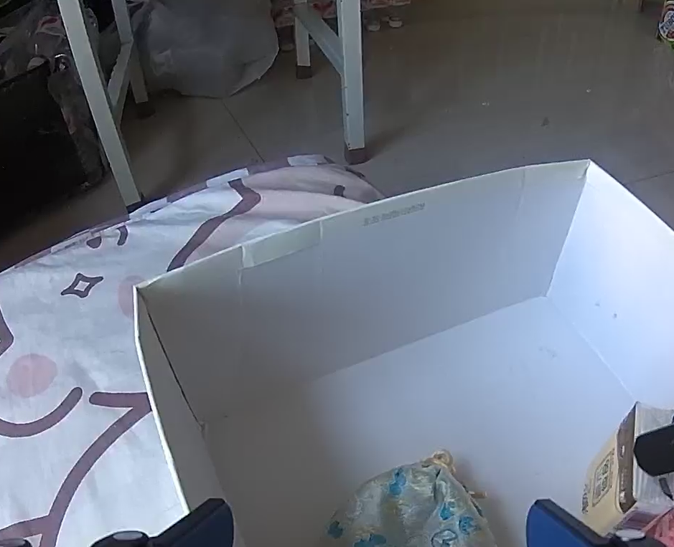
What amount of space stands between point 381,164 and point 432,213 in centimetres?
53.1

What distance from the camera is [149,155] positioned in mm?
874

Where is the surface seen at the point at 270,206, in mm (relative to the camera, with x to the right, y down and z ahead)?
(-55, -57, 439)

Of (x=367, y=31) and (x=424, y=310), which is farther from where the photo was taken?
(x=367, y=31)

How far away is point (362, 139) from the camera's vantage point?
2.510ft

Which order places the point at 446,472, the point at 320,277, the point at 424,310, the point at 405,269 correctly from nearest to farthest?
1. the point at 446,472
2. the point at 320,277
3. the point at 405,269
4. the point at 424,310

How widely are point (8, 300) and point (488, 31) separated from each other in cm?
123.1

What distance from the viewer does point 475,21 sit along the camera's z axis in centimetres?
127.5

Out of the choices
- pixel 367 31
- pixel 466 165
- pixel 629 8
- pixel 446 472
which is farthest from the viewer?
pixel 629 8

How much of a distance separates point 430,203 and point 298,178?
0.22 meters

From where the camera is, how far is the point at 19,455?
292mm

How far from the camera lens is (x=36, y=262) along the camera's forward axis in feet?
1.36

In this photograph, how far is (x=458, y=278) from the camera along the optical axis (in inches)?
12.17

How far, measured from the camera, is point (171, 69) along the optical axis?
0.96 metres

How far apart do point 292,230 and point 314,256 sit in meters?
0.02

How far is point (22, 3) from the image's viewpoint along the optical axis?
91.9 cm

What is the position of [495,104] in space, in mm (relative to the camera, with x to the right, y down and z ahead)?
(281, -322, 921)

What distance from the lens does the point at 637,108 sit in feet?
3.10

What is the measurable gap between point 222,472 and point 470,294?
0.18 meters

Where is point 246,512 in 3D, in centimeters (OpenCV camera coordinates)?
(-4.9, 12.3, 25.6)

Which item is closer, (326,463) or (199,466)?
(199,466)

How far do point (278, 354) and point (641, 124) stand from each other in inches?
36.67
